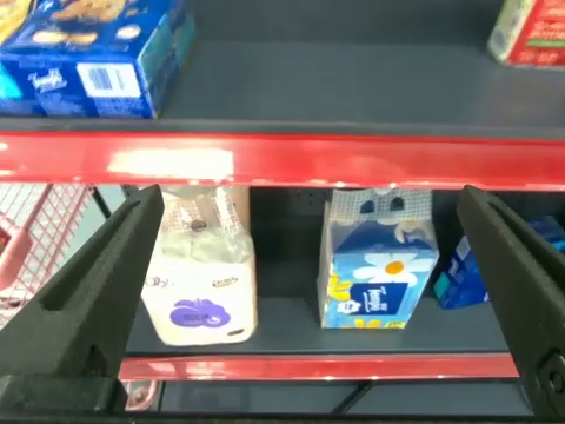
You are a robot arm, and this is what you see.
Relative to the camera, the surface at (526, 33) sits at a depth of 333 millimeters.
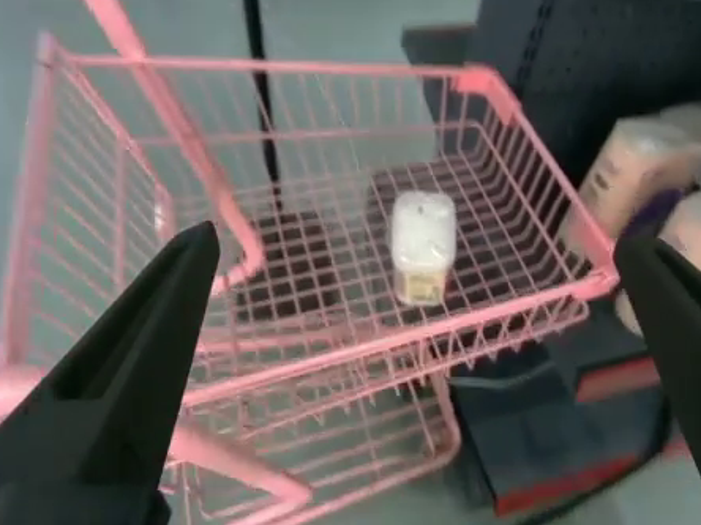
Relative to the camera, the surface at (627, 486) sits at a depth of 978 millimeters.
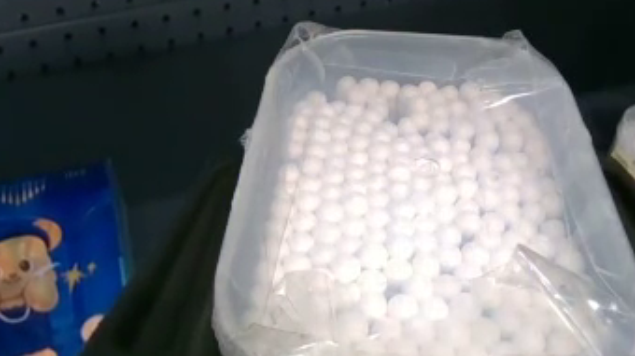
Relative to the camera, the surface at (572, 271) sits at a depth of 95 millimeters.
